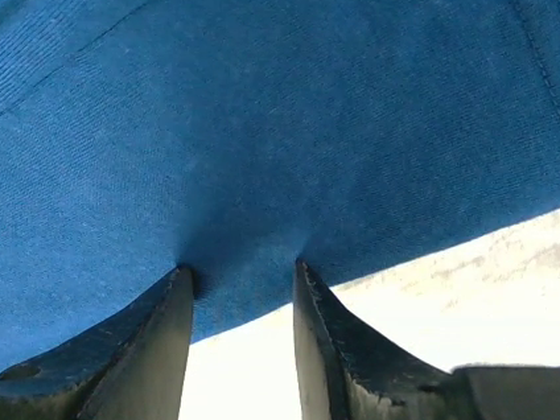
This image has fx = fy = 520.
| the spot at [255, 0] distance from lens (centimeters) | 10 |
| the spot at [429, 152] distance from lens (centimeters) | 12 |
| the spot at [182, 246] distance from lens (centimeters) | 14 |
| the spot at [229, 151] distance from lens (centimeters) | 12 |
